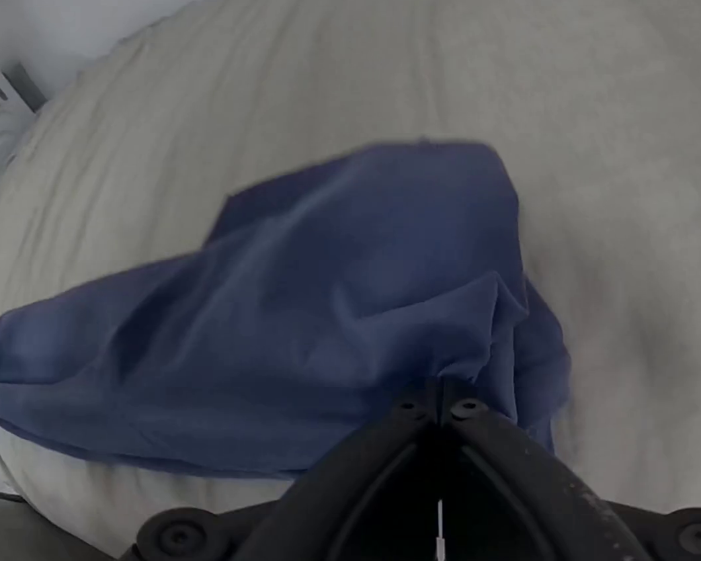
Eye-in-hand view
| true distance the spot at (307,101) to the spot at (676,331) (centimeters) | 29.4 |
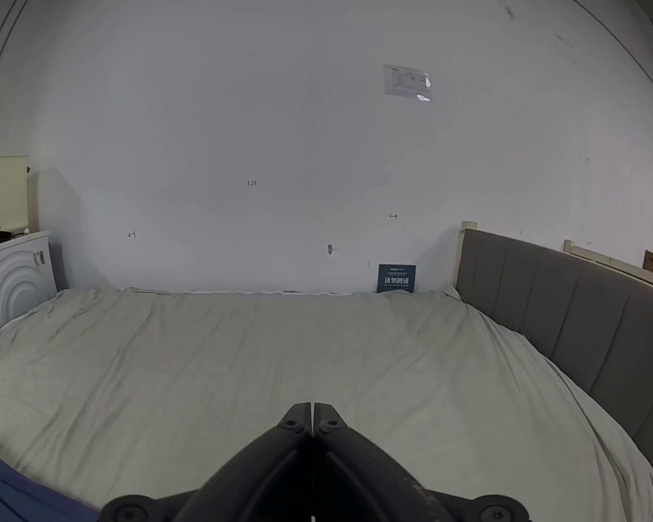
| true distance the spot at (316,208) to the spot at (146,275) (centimeters) | 89.7 |
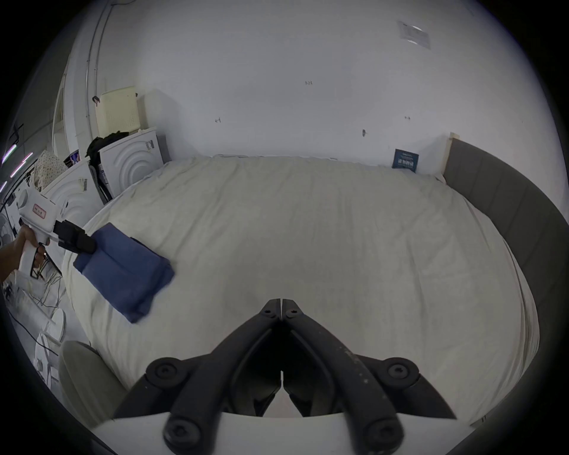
| true distance the spot at (340,179) to the spot at (282,91) (centimeters) | 68.8 |
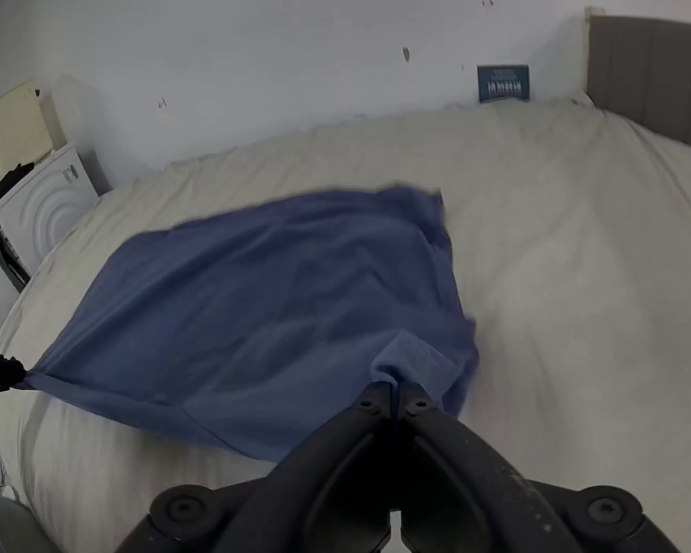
| true distance the spot at (228,461) to the spot at (514,227) (centimeters) | 36.6 |
